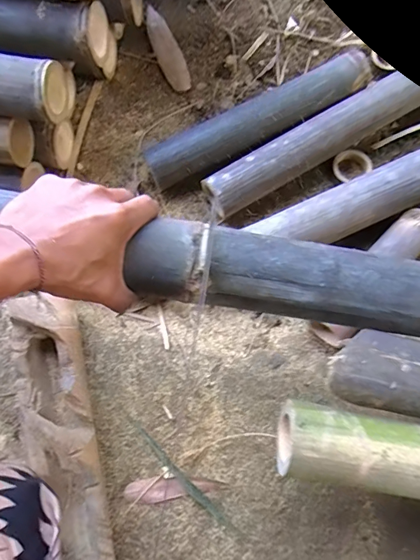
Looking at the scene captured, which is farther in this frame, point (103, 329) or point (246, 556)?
point (103, 329)

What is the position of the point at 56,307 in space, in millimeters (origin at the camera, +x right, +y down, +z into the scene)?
(-192, 34, 513)

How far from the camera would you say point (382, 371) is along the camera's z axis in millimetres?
349

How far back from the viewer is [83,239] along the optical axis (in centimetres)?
29.5

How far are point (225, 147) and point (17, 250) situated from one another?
0.453 meters

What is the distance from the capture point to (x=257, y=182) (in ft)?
2.052

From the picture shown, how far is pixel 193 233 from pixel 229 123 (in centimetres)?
35.4

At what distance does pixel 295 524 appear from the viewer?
1.650 feet

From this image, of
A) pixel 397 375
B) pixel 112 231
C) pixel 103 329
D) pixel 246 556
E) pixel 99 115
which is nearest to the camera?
pixel 112 231

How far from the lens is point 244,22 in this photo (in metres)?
0.767

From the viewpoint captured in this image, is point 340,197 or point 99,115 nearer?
point 340,197

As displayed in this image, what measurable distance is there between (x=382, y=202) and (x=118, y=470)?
0.519 meters

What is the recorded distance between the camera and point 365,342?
1.173 ft

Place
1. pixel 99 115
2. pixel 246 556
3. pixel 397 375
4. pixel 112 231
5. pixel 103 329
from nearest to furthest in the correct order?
pixel 112 231, pixel 397 375, pixel 246 556, pixel 103 329, pixel 99 115

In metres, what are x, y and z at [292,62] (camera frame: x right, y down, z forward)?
(0.149, -0.393, 0.741)

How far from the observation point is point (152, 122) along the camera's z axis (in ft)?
2.368

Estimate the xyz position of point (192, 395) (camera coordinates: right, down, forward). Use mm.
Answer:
(-24, 154, 547)

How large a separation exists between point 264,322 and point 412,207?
29.2 centimetres

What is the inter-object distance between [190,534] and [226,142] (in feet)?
1.810

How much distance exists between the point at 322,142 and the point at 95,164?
379 millimetres

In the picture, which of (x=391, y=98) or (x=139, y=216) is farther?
(x=391, y=98)

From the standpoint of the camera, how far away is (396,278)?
366mm

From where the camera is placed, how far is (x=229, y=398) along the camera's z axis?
54.5 cm
